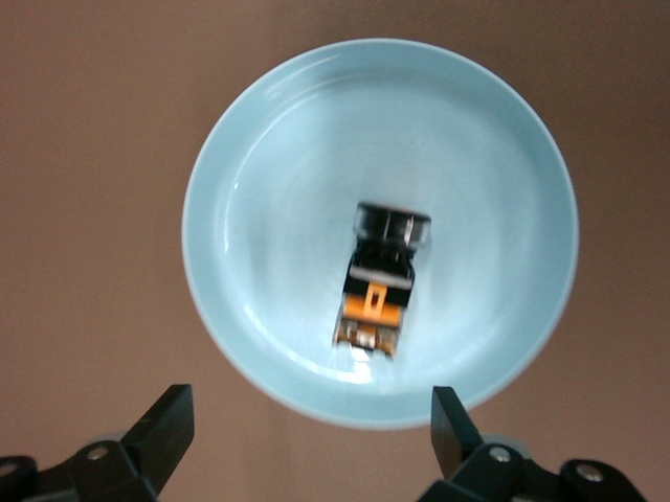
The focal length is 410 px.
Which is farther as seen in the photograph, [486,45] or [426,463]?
[426,463]

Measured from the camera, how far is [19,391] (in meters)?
0.254

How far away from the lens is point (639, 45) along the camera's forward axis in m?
0.181

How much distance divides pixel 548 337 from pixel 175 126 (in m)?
0.224

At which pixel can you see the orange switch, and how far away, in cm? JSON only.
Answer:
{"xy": [379, 289], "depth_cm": 18.0}

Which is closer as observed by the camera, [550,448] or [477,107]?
[477,107]

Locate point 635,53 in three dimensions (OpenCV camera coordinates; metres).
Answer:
(0.134, -0.091, 0.181)

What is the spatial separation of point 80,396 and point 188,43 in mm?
218

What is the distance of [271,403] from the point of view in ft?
0.773

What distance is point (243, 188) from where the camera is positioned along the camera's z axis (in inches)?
8.07

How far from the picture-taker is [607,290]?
20.2 cm

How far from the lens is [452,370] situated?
0.696 ft

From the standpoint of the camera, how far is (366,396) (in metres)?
0.217

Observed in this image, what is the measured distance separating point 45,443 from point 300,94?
0.270m

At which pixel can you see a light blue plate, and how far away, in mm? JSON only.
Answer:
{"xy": [263, 157], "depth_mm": 201}

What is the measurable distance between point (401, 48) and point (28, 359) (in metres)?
0.277

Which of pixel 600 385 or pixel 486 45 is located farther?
pixel 600 385

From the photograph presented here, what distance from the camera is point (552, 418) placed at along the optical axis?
218 mm

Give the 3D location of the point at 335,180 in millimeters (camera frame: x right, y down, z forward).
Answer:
(-1, -37, 202)
